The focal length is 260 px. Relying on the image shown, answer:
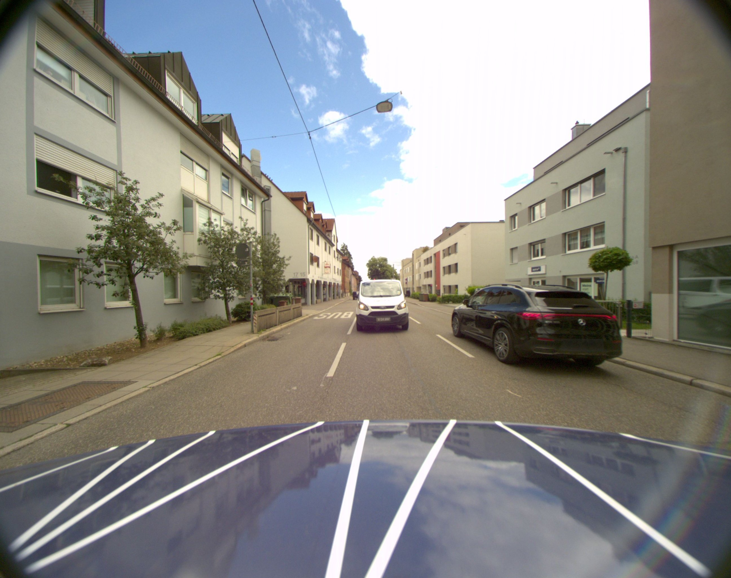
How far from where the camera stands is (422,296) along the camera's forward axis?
33661 mm

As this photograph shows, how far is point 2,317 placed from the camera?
548 cm

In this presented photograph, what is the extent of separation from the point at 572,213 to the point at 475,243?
15.0m

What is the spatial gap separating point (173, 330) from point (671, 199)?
53.5 ft

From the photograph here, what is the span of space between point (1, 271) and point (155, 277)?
265 centimetres

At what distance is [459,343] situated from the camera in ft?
25.8

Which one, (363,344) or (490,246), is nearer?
(363,344)

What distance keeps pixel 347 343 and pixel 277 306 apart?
456 inches

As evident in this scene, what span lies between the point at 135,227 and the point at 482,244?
1218 inches

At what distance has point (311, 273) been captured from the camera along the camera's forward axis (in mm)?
27989

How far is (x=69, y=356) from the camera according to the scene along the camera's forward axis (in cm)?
664

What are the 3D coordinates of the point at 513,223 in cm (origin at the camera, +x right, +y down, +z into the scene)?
(1250, -581, 2197)

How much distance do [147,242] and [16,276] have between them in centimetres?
243

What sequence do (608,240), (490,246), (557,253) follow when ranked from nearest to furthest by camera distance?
1. (608,240)
2. (557,253)
3. (490,246)

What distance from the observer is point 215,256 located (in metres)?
10.7

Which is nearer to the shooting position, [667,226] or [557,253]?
[667,226]

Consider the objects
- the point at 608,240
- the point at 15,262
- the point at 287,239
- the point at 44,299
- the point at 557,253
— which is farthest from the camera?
the point at 287,239

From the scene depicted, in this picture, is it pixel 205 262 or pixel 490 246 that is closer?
pixel 205 262

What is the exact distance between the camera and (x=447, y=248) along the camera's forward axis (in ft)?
132

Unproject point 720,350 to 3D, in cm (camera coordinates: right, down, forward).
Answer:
(875, 145, 635)

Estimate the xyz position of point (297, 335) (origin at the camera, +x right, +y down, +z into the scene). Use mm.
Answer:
(-2766, 1735, 10268)

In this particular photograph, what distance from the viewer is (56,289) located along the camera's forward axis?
675 centimetres

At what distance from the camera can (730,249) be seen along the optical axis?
5.64 m
